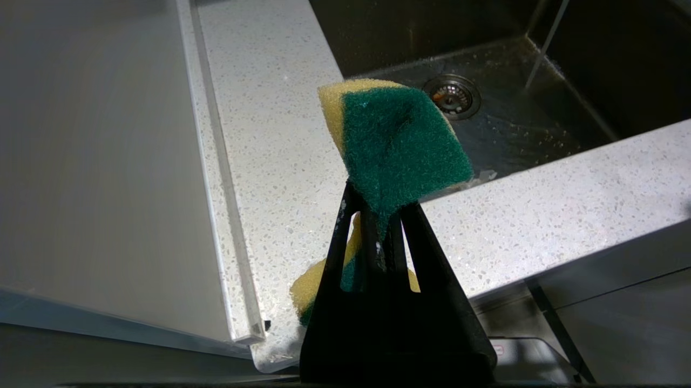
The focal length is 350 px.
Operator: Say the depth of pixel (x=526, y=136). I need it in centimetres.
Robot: 66.1
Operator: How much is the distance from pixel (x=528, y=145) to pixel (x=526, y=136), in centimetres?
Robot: 2.1
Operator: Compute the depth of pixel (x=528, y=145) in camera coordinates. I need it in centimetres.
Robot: 65.2
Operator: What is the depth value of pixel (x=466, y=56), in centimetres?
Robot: 75.7
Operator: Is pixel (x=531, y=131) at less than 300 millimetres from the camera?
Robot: no
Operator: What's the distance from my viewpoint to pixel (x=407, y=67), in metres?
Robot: 0.740
